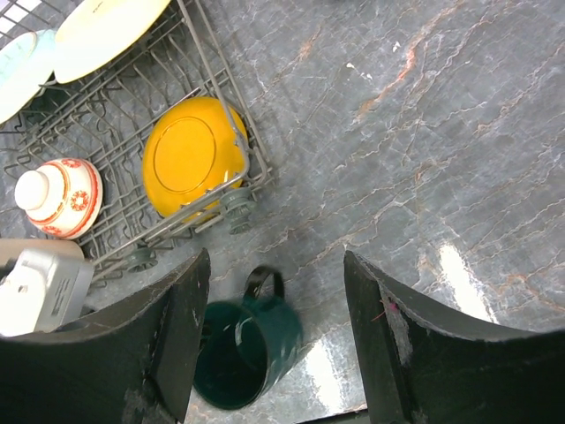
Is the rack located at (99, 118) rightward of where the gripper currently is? No.
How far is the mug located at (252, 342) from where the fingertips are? Roughly 22 cm.
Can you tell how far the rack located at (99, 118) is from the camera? Roughly 48 cm.
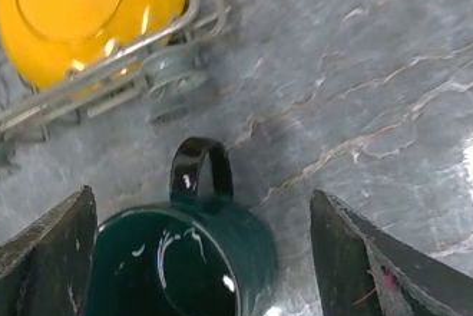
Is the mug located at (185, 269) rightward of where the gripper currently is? No.
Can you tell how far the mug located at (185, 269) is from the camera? Roughly 34 cm.
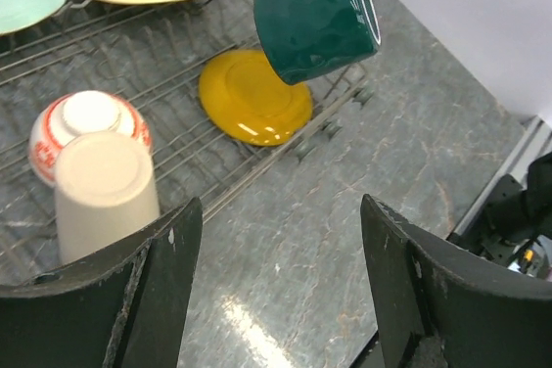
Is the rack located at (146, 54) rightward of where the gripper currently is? No.
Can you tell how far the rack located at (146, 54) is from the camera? Roughly 48 cm.
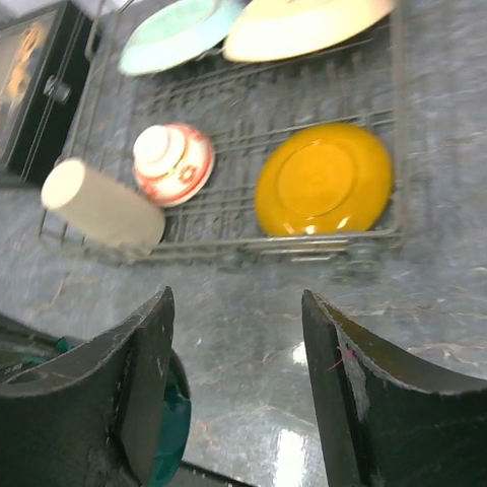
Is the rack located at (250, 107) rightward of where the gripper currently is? Yes.
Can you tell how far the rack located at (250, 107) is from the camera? Roughly 52 cm.
